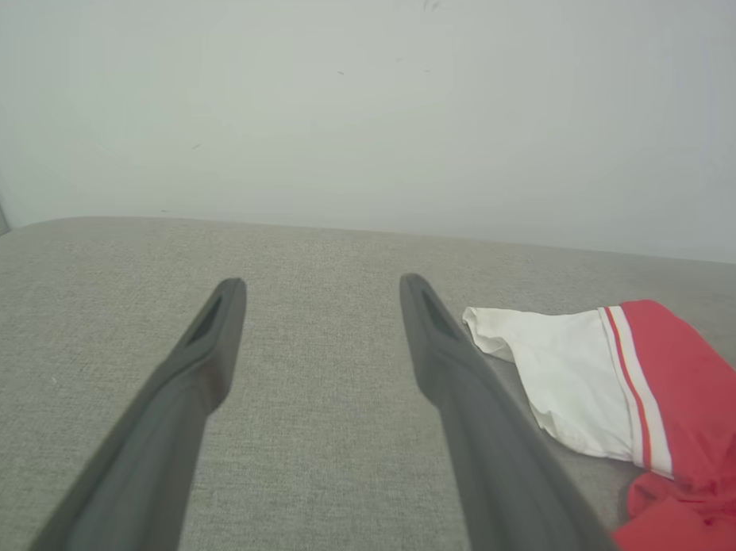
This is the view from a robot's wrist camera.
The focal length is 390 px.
* **the spot at pixel [5, 381] z-depth:** 227 mm.
* **lens-to-spot at pixel [140, 413] distance:** 65 mm.
* **the spot at pixel [317, 416] depth estimate:** 236 mm.
* **camera range to the spot at pixel [305, 71]:** 515 mm.
